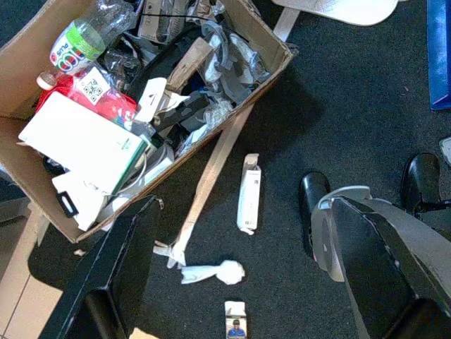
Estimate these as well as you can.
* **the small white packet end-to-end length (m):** 0.173
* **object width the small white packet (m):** 0.044
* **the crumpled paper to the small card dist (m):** 0.141
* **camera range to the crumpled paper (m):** 0.630
